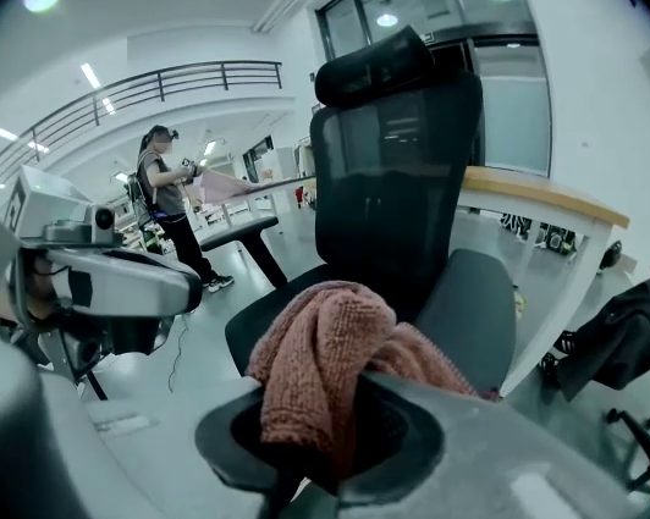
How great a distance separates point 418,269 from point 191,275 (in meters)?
0.462

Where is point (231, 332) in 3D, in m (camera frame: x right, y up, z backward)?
(-0.265, -0.203, -0.465)

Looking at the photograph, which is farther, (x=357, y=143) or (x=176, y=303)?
(x=357, y=143)

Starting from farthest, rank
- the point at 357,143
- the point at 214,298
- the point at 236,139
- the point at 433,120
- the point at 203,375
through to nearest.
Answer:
the point at 236,139
the point at 214,298
the point at 203,375
the point at 357,143
the point at 433,120

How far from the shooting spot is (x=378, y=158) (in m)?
0.444

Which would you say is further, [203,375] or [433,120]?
[203,375]

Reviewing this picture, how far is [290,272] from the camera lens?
5.411 ft

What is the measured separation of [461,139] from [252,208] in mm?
1418

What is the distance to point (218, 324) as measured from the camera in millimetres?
1184

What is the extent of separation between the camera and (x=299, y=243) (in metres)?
2.265

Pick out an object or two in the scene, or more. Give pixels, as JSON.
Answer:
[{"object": "pink-red knitted cloth", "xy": [324, 346]}, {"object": "person", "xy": [171, 193]}, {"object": "desk", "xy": [549, 199]}]

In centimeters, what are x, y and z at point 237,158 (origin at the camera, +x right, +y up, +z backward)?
(-302.3, 360.0, -580.5)

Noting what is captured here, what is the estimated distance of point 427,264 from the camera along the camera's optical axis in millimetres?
415

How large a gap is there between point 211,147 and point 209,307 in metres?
5.290

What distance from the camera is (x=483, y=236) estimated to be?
1.634 m

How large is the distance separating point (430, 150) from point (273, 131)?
5514 mm

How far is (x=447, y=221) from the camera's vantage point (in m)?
0.358

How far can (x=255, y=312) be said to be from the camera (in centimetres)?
51.4
